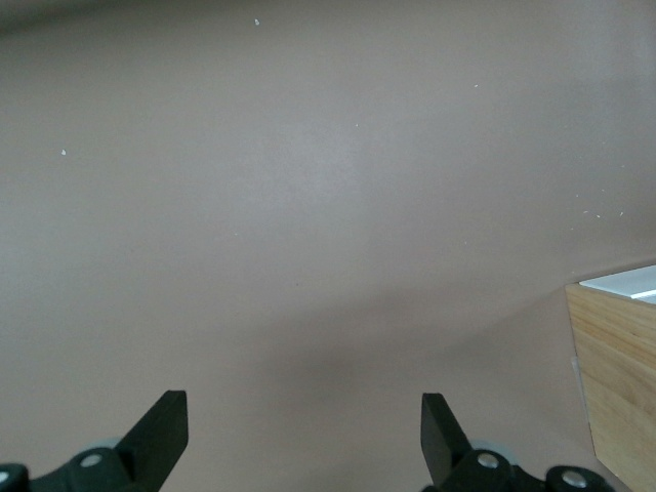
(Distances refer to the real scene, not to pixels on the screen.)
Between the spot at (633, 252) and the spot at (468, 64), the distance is 34 cm.
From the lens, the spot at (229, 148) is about 53 cm away.
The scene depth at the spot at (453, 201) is 53 cm.
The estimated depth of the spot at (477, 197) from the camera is 53 cm.
